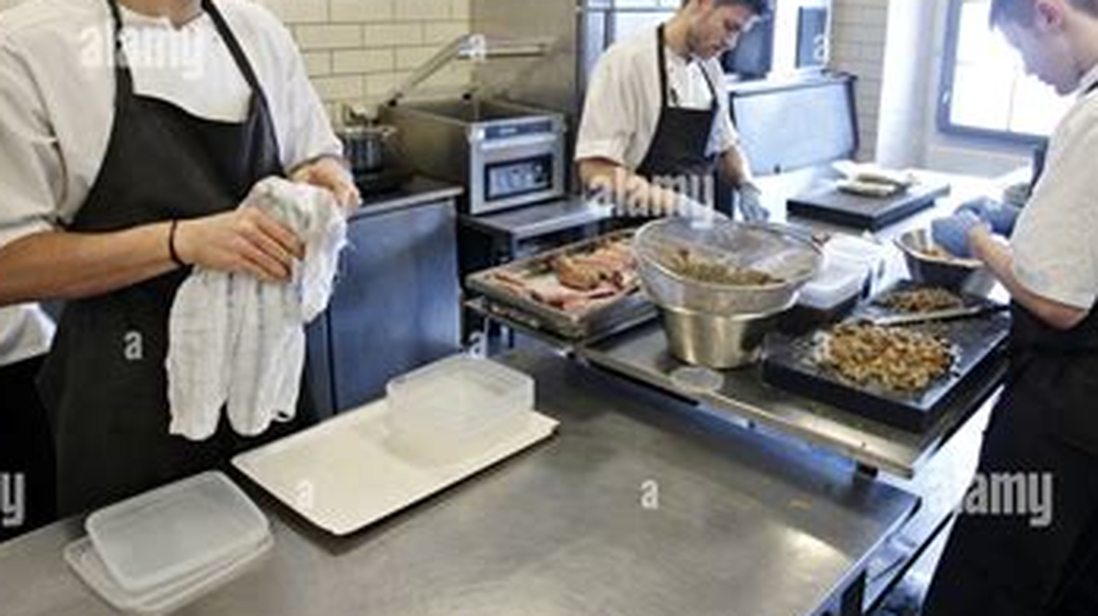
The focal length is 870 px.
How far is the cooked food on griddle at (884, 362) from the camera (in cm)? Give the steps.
Edges: (813, 348), (954, 367)
Actual span ≈ 27.6 cm
Span in pixels = √((954 - 813)² + (367 - 348)²) = 142 px
Depth = focal length × actual span / span in pixels = 870 × 27.6 / 142 = 169.1 cm
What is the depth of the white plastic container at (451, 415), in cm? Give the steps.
Edges: (386, 436), (533, 381)
Actual span ≈ 28.6 cm
Span in pixels = √((533 - 386)² + (436 - 381)²) = 157 px
Depth = focal length × actual span / span in pixels = 870 × 28.6 / 157 = 158.5 cm
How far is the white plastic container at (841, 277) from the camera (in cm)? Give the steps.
Edges: (860, 237), (823, 312)
Actual span ≈ 19.3 cm
Span in pixels = √((860 - 823)² + (312 - 237)²) = 84 px
Depth = focal length × actual span / span in pixels = 870 × 19.3 / 84 = 199.9 cm
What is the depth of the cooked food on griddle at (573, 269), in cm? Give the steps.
Edges: (489, 281), (628, 243)
Actual span ≈ 32.2 cm
Span in pixels = √((628 - 489)² + (281 - 243)²) = 144 px
Depth = focal length × actual span / span in pixels = 870 × 32.2 / 144 = 194.5 cm
